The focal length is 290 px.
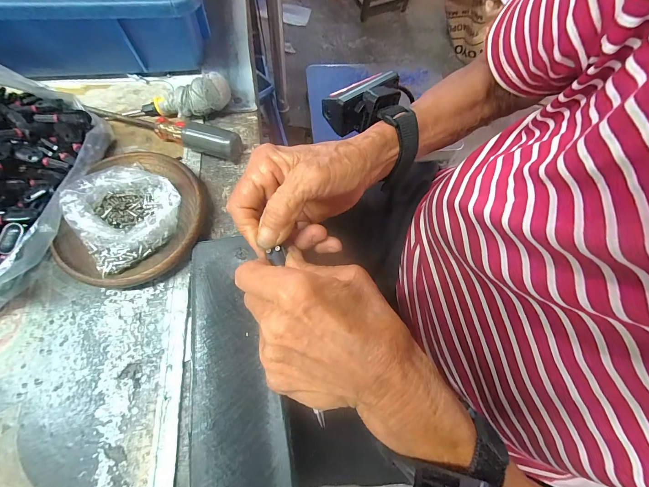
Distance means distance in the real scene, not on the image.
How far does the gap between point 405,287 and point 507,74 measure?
8.07 inches

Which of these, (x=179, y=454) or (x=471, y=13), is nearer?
(x=179, y=454)

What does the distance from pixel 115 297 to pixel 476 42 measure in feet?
4.73

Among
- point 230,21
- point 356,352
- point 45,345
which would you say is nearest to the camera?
point 356,352

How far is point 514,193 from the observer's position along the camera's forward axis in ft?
0.69

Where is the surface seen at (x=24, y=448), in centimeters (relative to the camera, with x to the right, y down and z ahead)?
(-19.2, 13.1, 18.8)

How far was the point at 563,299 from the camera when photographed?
0.557 ft

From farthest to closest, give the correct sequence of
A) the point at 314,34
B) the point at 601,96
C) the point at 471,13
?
the point at 314,34 → the point at 471,13 → the point at 601,96

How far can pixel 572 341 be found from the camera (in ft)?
0.57

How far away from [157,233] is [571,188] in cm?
27.6

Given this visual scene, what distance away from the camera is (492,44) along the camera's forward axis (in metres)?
0.23

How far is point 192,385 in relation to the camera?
195 mm

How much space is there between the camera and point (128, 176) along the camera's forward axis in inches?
9.06

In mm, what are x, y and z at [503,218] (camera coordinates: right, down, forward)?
(125, -18, 206)

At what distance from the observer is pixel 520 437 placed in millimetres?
209

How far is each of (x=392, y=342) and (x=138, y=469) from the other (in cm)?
18.3

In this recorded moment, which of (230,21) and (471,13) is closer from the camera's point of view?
(230,21)

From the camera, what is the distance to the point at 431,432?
0.472 feet

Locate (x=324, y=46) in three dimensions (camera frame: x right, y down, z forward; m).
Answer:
(0.002, -0.867, 1.299)

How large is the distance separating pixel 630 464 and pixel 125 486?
286mm

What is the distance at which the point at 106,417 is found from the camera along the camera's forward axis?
7.73 inches

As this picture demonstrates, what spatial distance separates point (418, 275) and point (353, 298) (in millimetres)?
158

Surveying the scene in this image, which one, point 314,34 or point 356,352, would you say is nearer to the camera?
point 356,352
